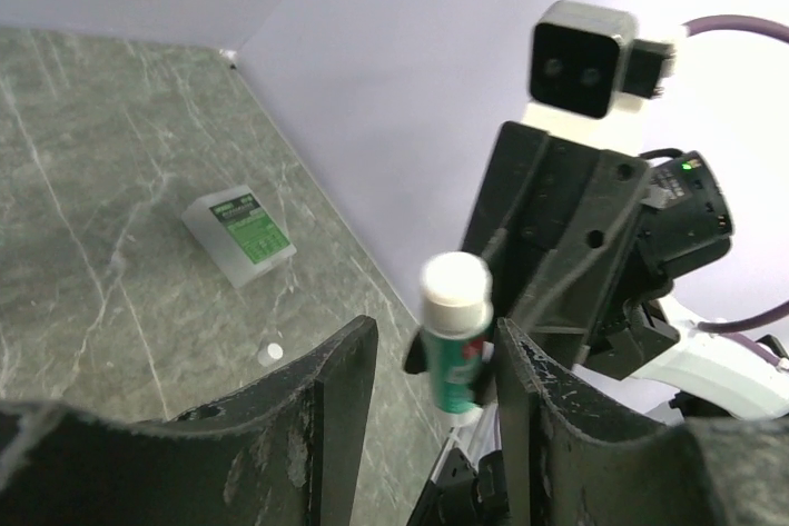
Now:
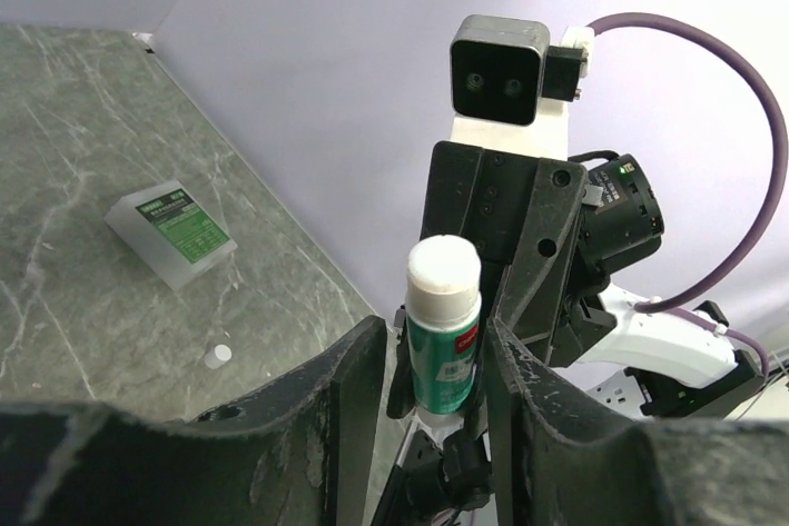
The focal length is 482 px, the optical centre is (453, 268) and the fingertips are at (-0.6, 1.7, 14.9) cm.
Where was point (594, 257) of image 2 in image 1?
[656, 258]
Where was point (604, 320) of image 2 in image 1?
[668, 333]
